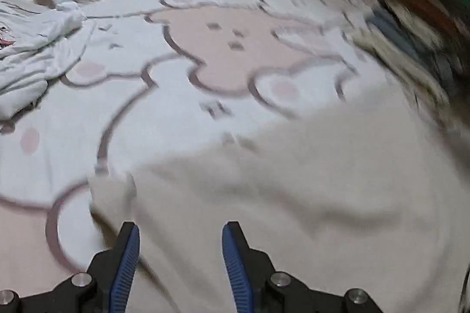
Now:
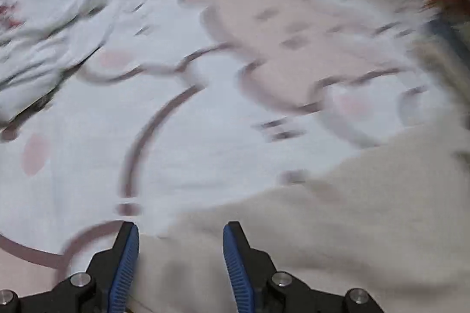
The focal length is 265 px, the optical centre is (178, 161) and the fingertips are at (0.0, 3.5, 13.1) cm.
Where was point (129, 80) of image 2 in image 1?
[100, 84]
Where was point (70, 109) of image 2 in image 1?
[55, 108]
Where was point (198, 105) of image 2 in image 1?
[153, 98]
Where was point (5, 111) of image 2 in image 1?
[5, 110]
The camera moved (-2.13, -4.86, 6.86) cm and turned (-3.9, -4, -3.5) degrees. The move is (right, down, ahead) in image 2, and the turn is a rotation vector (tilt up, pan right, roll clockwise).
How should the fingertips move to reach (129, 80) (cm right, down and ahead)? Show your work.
In image 1: (100, 84)
Lens distortion: too large to triangulate
Estimated depth ≈ 27.7 cm
Right of the camera ≈ -5.4 cm
Down from the camera ≈ -8.9 cm
Offset = (right, down, depth) - fingertips = (-5.4, -8.9, 27.7) - (0.0, 3.5, 13.1) = (-5.4, -12.4, 14.6) cm
Between the fingers? no
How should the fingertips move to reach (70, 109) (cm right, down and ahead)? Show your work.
In image 1: (55, 108)
Lens distortion: too large to triangulate
Estimated depth ≈ 25.8 cm
Right of the camera ≈ -11.4 cm
Down from the camera ≈ -5.5 cm
Offset = (right, down, depth) - fingertips = (-11.4, -5.5, 25.8) - (0.0, 3.5, 13.1) = (-11.4, -9.0, 12.7) cm
Between the fingers? no
